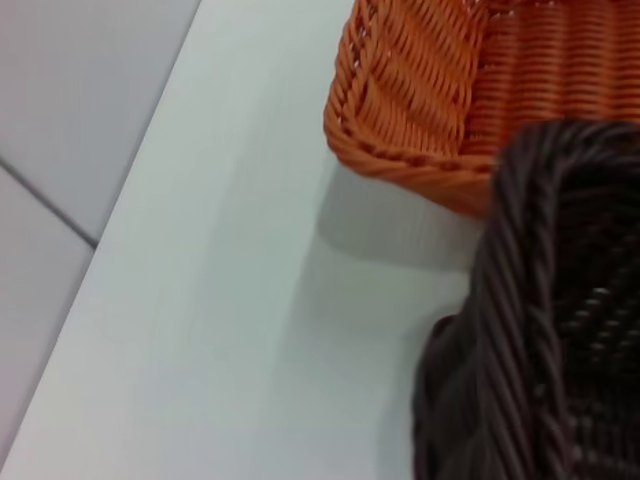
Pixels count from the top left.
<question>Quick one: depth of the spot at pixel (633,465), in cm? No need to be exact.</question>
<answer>34 cm.</answer>
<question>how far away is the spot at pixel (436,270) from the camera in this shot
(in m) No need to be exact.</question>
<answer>0.41 m.</answer>
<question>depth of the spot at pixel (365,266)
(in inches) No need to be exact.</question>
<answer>17 in.</answer>
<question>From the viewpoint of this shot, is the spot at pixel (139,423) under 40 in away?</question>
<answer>Yes.</answer>
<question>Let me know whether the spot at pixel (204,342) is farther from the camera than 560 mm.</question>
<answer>No.</answer>
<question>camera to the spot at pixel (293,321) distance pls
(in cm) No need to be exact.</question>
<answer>43 cm.</answer>
